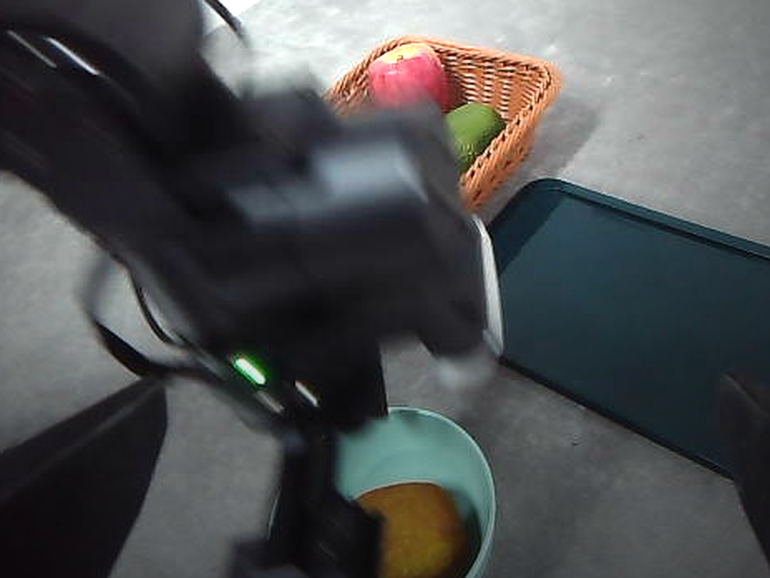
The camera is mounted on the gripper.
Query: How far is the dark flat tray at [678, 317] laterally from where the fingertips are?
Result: Right: 0.153 m.
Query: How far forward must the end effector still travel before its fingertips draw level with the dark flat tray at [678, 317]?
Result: Approximately 0.325 m.
